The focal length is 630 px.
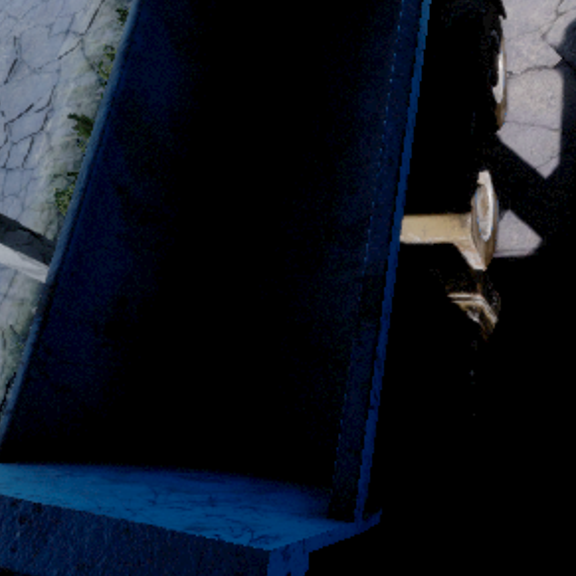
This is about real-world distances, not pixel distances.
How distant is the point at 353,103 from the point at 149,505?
3940 mm

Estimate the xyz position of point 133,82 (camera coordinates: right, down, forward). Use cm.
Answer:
(-132, -179, 565)

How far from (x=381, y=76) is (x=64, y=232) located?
9.94ft

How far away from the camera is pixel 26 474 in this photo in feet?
13.3

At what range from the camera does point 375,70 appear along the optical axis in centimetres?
574

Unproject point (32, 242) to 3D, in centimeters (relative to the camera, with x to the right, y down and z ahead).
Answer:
(-278, -49, 717)

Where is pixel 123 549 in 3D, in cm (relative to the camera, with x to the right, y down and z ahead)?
(-71, 115, 282)

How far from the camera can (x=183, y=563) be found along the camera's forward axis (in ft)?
8.72

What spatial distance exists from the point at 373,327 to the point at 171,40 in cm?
390

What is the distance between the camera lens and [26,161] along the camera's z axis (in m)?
11.1

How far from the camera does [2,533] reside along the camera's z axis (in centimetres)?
320

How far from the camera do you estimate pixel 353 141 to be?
18.3 ft

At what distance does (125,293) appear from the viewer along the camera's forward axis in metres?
5.39

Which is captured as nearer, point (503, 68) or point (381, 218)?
point (381, 218)

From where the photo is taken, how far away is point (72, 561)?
293cm

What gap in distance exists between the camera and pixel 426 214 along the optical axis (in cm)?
552

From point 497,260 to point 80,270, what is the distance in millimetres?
4026

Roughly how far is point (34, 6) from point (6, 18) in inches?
30.6

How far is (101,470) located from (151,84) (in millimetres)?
3370
